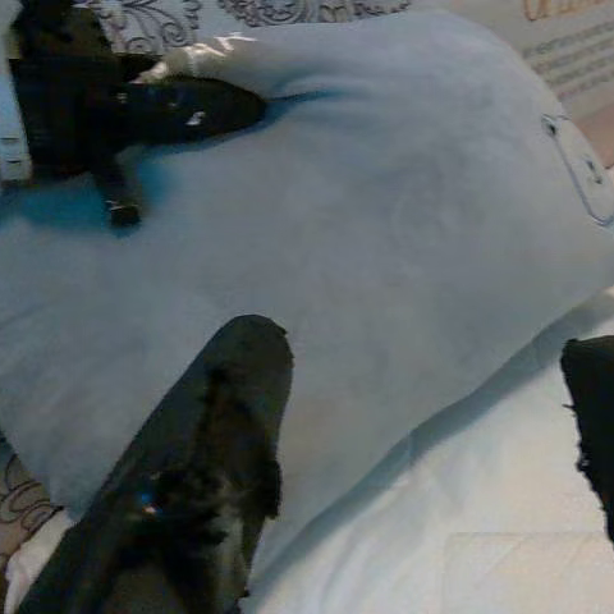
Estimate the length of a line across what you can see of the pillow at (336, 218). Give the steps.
Real size: about 36.0 cm
Endpoints: (18, 453), (534, 74)
Size in pixels = sqrt((534 - 18)^2 + (453 - 74)^2) = 640 px
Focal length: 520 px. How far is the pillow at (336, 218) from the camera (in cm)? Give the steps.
Distance = focal length * real size / size in pixels = 520 * 36.0 / 640 = 29.2 cm
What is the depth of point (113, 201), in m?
0.229
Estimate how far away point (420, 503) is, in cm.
28.4
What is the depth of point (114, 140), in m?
0.236
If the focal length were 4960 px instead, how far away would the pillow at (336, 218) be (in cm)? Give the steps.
Distance = focal length * real size / size in pixels = 4960 * 36.0 / 640 = 279.0 cm
